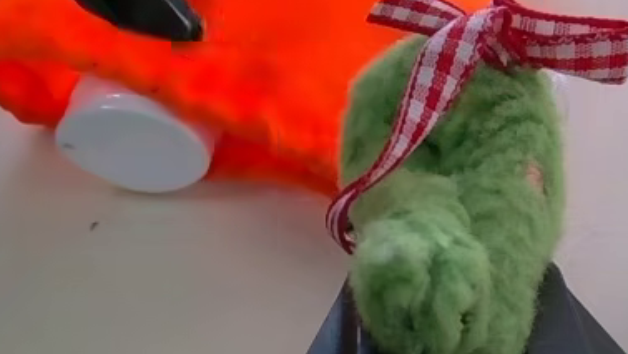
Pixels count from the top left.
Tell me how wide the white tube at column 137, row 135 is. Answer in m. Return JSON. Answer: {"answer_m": 0.039}
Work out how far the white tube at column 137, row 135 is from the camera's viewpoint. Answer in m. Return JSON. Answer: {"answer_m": 0.177}
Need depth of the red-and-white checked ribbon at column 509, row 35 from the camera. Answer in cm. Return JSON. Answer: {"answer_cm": 8.9}
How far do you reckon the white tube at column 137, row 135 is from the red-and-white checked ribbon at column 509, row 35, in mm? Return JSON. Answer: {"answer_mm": 121}
